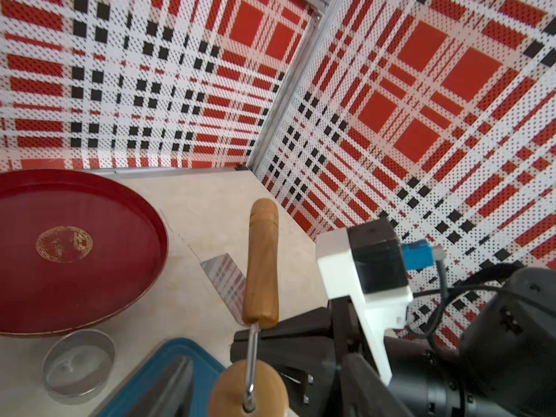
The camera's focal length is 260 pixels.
If the wooden rolling pin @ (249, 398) stays put, does the wooden handle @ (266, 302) need a nudge closer to the camera or farther from the camera to meet it? Answer: closer
The wooden rolling pin is where the red round tray @ (33, 251) needs to go. Does it have to move closer to the camera or farther from the camera? Answer: closer
In the image, should the wooden handle move up or down to reach the wooden rolling pin? Answer: down
relative to the wooden handle, is the red round tray @ (33, 251) left or right in the picture? Answer: left
If the robot picked up the red round tray @ (33, 251), would it need to carry it left or right to reach the wooden rolling pin? Answer: right
Down or up in the picture: which way must the red round tray @ (33, 251) go to end up at the wooden rolling pin? Answer: down
